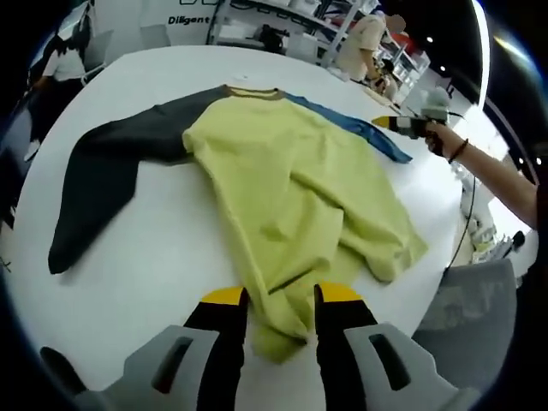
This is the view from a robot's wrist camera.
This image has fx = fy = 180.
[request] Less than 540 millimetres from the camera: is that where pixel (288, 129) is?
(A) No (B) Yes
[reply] B
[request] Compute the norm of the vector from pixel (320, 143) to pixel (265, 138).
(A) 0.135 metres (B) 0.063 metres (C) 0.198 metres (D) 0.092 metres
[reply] D
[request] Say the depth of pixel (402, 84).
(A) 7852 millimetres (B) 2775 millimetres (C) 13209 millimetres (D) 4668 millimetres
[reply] B
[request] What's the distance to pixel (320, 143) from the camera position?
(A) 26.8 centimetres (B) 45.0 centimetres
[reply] A
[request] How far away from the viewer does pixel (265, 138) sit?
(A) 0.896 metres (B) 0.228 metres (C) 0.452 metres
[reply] B
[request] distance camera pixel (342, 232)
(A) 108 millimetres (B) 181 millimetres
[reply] B
